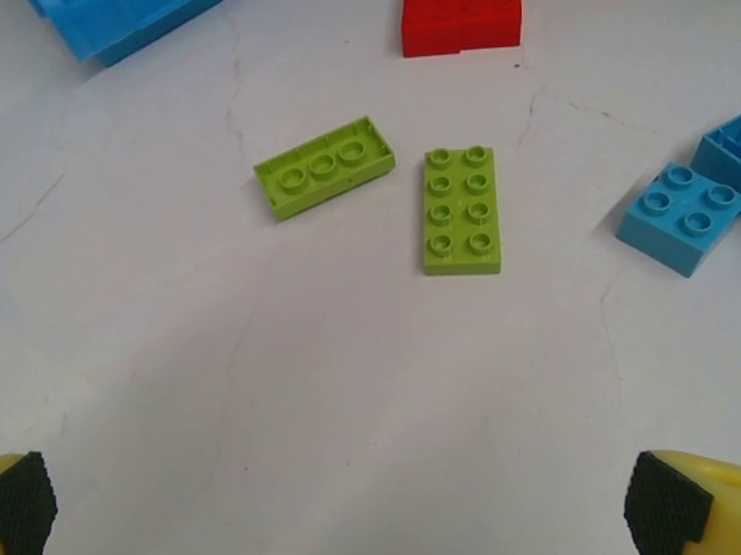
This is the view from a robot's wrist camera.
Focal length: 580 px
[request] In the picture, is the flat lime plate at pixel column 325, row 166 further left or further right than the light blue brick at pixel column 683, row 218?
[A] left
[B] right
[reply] A
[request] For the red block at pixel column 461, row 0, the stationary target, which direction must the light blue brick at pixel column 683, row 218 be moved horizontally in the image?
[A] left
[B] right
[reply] A
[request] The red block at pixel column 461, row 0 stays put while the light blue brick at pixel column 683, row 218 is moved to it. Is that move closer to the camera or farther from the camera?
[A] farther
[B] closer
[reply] A
